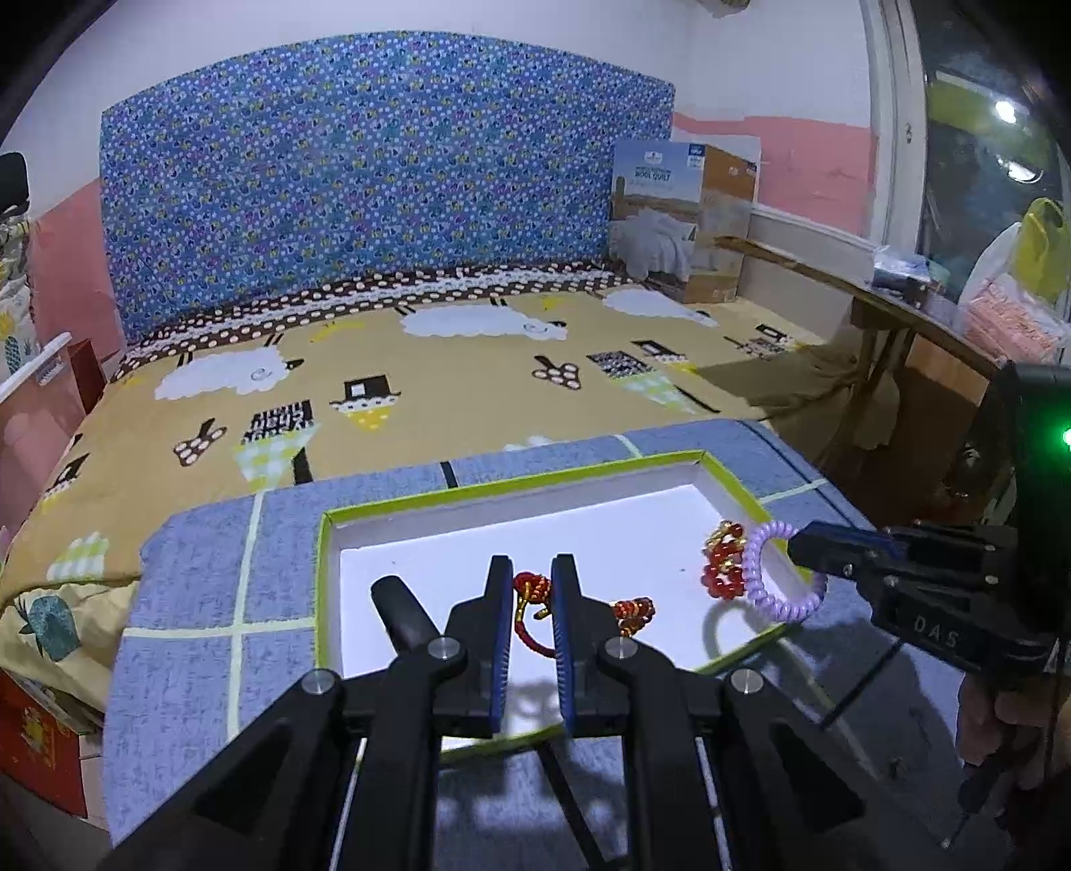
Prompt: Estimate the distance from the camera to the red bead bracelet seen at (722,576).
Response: 23.1 cm.

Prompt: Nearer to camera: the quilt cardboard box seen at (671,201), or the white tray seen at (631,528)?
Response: The white tray.

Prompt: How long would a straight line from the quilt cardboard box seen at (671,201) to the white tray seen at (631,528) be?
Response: 115.2 cm.

